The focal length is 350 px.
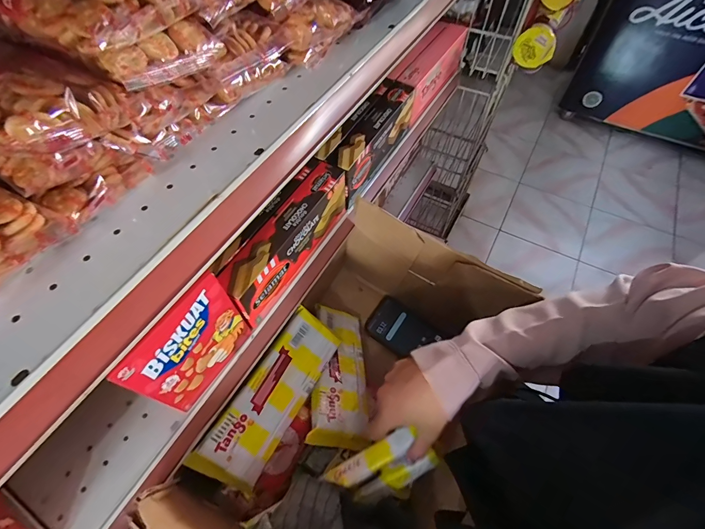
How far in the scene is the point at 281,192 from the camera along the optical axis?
420 mm

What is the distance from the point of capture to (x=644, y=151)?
5.593 feet

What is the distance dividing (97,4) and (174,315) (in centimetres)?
20.5

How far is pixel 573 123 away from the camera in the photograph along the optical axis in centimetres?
183.4

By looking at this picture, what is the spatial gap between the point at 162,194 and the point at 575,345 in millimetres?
391

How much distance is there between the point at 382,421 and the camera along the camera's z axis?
0.371m

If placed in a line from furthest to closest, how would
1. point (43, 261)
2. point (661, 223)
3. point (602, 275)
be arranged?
point (661, 223), point (602, 275), point (43, 261)

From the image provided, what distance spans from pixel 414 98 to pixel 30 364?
1.825 feet

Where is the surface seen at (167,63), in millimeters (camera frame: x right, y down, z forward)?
(-118, -129, 222)

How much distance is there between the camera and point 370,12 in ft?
1.249

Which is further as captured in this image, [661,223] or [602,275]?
[661,223]

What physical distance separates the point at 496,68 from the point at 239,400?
81.8cm

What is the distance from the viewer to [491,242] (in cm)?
141.6

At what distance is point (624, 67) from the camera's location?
1688 mm

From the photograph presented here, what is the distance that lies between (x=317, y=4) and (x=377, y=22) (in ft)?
0.388

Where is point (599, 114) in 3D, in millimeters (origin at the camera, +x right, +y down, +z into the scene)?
(1298, -784, 1826)

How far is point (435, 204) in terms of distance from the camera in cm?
135.4

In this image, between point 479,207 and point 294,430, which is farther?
point 479,207

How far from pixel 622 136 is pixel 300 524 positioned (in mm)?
2193

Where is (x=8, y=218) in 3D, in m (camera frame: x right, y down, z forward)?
(-0.193, -0.026, 0.194)

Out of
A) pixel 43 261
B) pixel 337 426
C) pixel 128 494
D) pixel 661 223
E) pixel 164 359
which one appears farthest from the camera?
pixel 661 223

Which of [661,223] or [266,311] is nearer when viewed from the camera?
[266,311]

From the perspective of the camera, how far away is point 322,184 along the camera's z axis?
428 millimetres
